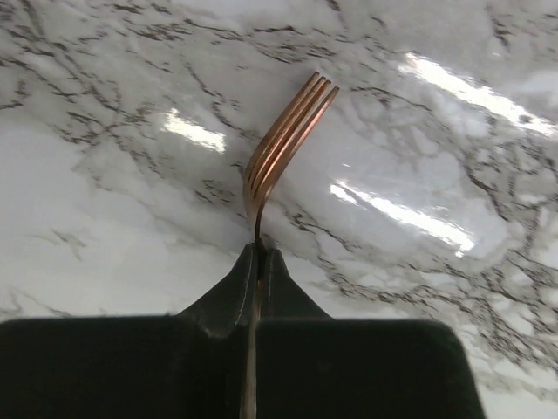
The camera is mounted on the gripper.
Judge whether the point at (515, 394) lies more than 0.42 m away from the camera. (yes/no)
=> no
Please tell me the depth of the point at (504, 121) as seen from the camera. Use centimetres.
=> The depth is 12.2 cm.
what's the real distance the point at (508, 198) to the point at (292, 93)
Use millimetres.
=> Close to 97 mm.
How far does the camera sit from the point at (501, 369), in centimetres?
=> Maybe 19.2 cm.
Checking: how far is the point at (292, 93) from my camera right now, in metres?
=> That's 0.118 m.
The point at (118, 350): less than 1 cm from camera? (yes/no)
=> no
